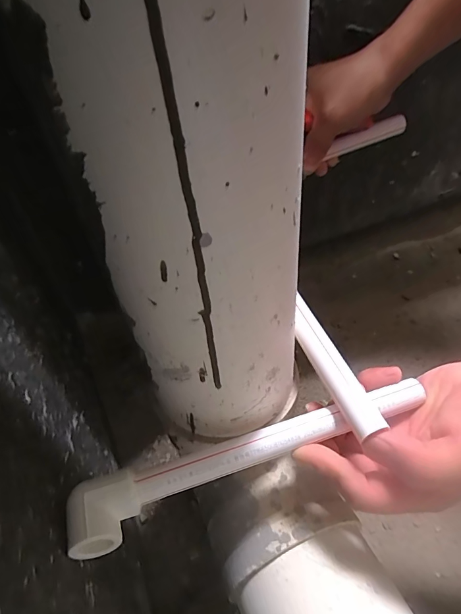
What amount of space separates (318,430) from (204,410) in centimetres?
7.6

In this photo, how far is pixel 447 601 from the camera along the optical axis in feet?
1.133

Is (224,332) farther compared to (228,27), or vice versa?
(224,332)

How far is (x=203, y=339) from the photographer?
0.654 feet

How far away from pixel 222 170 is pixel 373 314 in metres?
0.553

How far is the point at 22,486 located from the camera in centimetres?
18.4

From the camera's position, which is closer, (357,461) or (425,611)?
(357,461)

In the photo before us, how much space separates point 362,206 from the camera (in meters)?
0.671

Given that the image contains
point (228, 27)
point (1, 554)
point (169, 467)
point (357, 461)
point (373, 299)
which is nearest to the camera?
point (228, 27)

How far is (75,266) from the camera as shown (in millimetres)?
529

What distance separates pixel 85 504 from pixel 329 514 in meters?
0.169

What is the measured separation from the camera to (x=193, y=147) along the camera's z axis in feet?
0.448

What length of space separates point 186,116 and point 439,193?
0.751 metres

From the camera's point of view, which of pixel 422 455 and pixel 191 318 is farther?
pixel 422 455

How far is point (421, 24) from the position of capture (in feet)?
1.264

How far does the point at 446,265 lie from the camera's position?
708mm

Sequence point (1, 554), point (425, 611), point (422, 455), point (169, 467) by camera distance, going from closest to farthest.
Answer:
1. point (1, 554)
2. point (422, 455)
3. point (169, 467)
4. point (425, 611)

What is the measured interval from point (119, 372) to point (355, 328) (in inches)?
14.74

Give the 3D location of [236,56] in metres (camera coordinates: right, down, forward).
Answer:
(0.002, -0.075, 0.125)

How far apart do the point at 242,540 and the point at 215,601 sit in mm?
149

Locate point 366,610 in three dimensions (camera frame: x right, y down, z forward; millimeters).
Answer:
(85, 191, 226)

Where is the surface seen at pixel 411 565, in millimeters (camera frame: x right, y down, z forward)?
(183, 262, 368)

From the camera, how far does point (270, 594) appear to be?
24.2cm
